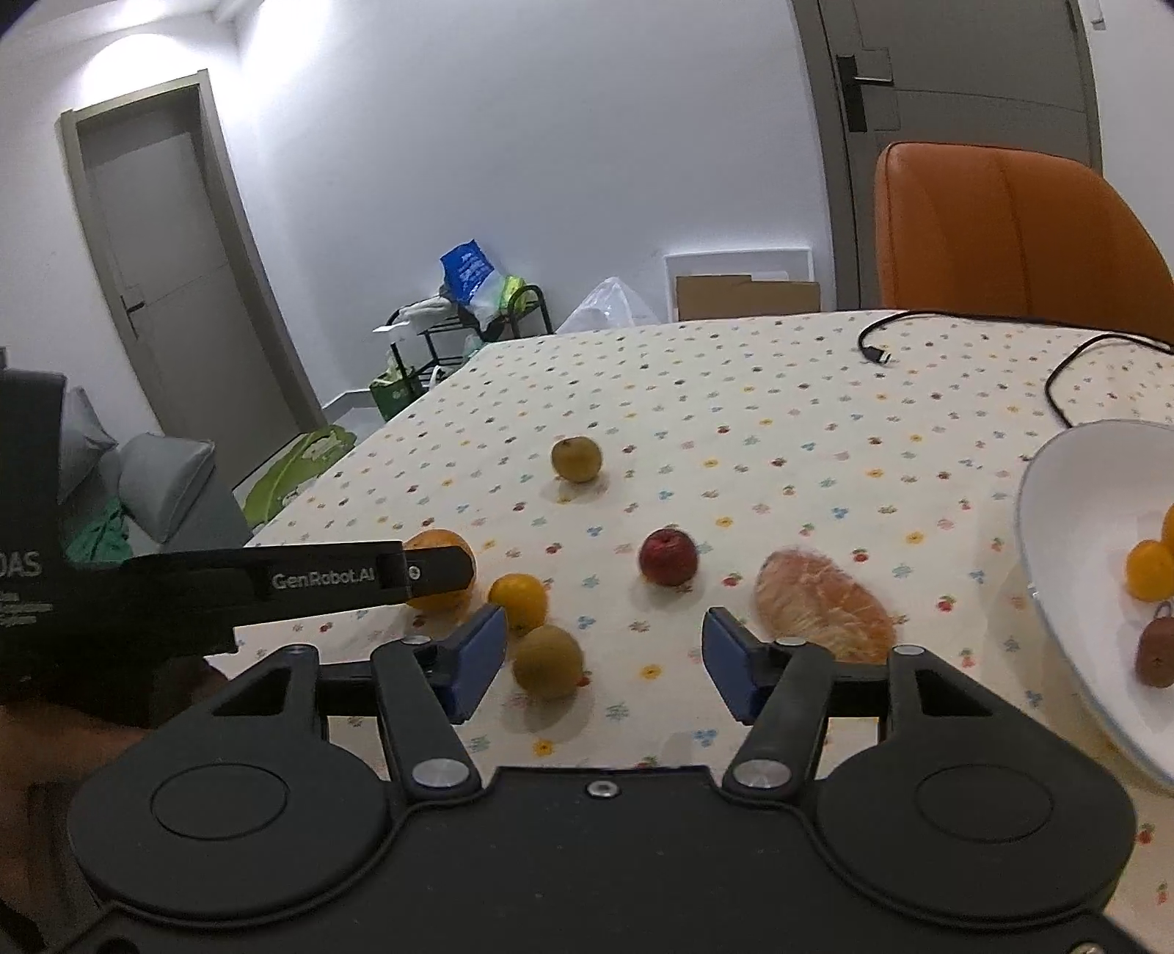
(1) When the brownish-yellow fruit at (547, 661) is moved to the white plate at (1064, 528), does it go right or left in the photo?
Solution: right
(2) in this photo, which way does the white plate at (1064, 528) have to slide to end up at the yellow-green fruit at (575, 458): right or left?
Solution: left
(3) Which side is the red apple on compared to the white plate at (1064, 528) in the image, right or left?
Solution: left
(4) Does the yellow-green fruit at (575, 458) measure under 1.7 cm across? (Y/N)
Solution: N
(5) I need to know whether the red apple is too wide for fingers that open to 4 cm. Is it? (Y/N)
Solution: N
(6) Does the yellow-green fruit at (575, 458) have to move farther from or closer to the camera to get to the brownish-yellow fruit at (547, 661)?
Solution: closer
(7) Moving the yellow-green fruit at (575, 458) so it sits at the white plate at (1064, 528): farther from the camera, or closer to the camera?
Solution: closer
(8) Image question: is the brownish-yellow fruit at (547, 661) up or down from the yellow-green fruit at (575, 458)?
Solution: down
